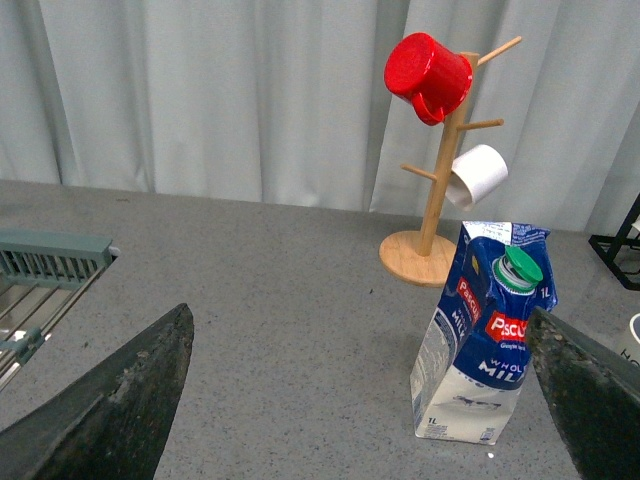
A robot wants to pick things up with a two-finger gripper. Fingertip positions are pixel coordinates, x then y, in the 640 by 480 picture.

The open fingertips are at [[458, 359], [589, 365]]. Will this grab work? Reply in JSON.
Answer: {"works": false, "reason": "misses"}

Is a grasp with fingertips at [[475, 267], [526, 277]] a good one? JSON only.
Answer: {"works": false, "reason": "too_narrow"}

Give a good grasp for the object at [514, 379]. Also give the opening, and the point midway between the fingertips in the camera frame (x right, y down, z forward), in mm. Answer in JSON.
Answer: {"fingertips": [[444, 269], [558, 278]], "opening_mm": 86, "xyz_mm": [136, 21, 296]}

